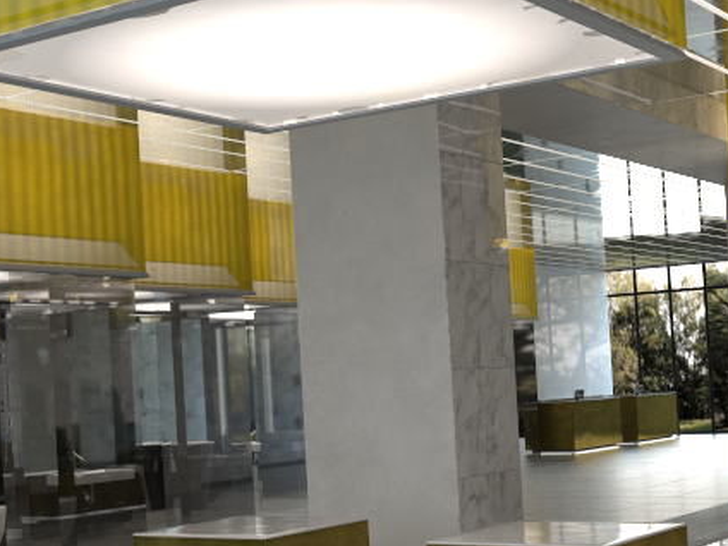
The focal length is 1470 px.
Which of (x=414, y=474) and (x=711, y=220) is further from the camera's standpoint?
(x=711, y=220)

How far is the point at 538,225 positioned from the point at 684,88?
55.1ft

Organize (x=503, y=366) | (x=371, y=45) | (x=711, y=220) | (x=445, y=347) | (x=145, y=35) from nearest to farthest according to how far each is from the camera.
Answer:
(x=145, y=35), (x=371, y=45), (x=445, y=347), (x=503, y=366), (x=711, y=220)

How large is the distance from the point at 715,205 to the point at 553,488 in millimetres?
8375

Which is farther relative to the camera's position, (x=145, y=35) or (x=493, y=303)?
(x=493, y=303)

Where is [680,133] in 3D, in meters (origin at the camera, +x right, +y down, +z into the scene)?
(4.08, -1.80, 20.25)

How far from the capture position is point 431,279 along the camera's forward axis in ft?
45.1

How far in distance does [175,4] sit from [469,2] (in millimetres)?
1517

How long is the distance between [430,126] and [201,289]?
10258mm

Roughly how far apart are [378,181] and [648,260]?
3726 centimetres

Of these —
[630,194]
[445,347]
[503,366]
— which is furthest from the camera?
[630,194]

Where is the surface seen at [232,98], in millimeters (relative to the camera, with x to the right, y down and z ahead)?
(-858, -1122, 9544)

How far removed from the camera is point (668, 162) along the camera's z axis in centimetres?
2297

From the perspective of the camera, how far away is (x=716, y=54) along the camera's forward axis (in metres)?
18.0

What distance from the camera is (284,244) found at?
2859 centimetres

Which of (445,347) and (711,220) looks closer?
(445,347)

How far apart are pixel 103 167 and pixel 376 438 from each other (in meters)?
6.95

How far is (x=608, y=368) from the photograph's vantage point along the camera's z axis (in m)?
53.9

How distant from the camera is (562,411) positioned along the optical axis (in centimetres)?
4346

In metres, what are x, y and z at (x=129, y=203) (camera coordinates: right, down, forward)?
(-3.16, -0.94, 19.57)

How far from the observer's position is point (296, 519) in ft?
40.4

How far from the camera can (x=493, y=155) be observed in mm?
14765

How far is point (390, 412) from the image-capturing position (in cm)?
1390
